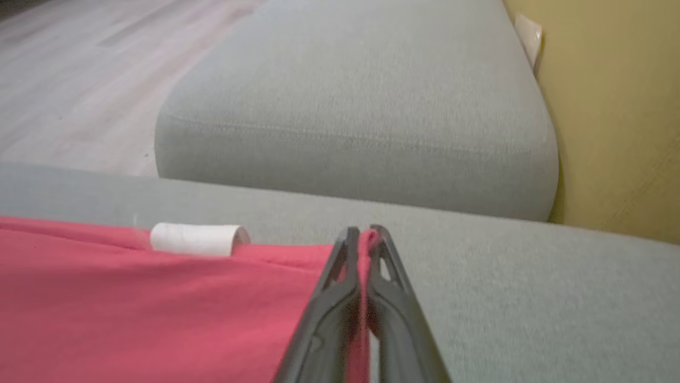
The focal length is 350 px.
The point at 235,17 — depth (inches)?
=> 68.4 in.
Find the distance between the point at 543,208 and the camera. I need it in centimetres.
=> 43.0 cm.
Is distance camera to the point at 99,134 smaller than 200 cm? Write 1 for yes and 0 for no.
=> 1
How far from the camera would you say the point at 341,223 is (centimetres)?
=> 27.9 cm.
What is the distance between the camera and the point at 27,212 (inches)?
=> 11.5 in.
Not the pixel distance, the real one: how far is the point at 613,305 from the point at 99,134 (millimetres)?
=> 1227 mm.
